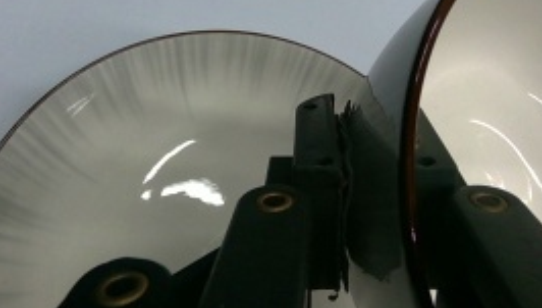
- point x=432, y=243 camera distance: 8 cm
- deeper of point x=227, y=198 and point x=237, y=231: Point x=227, y=198
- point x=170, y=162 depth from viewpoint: 18 cm
